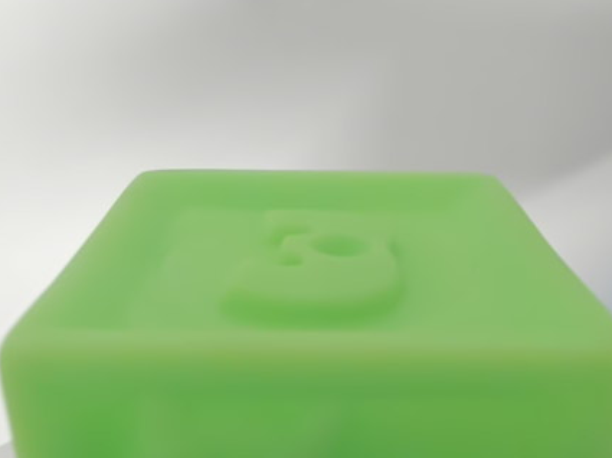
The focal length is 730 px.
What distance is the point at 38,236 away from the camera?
206 mm

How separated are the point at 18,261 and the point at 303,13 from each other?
0.105 meters

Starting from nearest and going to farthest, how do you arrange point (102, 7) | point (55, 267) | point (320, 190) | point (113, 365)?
point (113, 365) < point (320, 190) < point (102, 7) < point (55, 267)

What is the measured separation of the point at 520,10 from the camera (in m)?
0.179

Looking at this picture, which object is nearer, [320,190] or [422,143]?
[320,190]

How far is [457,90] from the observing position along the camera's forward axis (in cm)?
18.7

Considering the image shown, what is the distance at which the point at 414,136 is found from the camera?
0.191 metres

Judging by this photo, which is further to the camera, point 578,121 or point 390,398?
point 578,121

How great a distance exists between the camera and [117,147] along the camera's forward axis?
7.71 inches

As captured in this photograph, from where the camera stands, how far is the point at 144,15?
0.183m

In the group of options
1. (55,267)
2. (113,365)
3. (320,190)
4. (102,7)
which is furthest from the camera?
(55,267)

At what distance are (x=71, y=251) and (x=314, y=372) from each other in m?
0.150

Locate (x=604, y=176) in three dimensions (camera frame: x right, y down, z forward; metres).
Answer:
(0.080, -0.014, 0.193)

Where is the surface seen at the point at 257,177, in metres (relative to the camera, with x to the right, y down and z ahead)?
(-0.007, -0.008, 0.109)

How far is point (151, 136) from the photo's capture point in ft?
0.637

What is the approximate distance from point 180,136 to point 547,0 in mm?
100

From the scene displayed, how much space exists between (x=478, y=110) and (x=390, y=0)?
0.119ft

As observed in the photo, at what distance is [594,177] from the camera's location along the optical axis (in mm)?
193

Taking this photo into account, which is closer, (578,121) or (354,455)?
(354,455)

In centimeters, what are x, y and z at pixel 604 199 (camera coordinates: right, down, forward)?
(8.1, -0.8, 19.5)

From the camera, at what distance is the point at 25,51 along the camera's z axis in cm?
18.8

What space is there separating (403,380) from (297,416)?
0.44 inches
